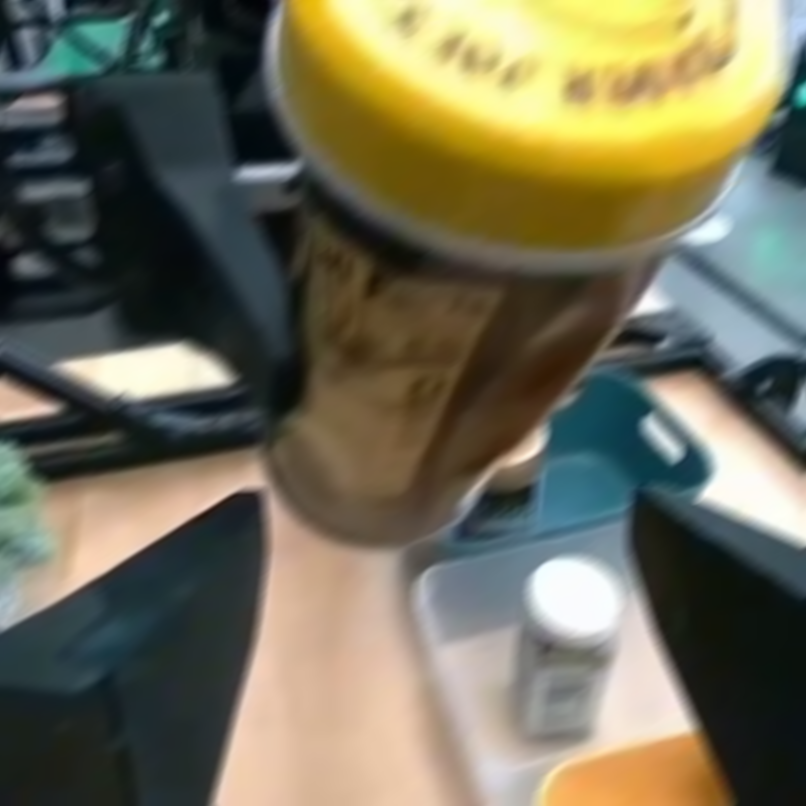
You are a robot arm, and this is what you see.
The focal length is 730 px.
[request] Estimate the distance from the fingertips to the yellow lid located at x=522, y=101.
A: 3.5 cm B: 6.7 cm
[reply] B
